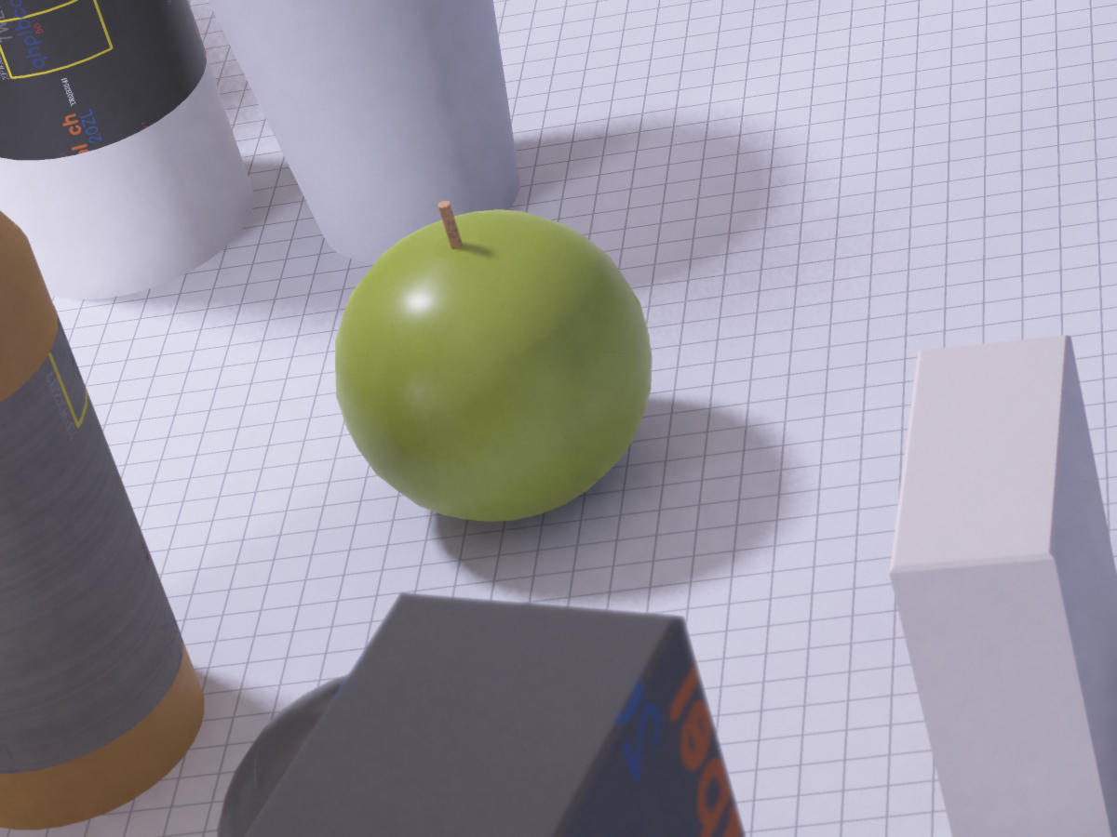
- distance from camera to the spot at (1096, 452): 73.0 cm
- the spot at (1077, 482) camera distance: 63.4 cm
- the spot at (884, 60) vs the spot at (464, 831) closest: The spot at (464, 831)
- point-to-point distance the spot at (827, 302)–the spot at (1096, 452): 8.8 cm
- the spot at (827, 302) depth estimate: 79.6 cm
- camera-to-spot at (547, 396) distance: 72.2 cm
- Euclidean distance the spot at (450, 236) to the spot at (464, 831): 34.0 cm
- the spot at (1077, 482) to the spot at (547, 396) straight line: 12.8 cm
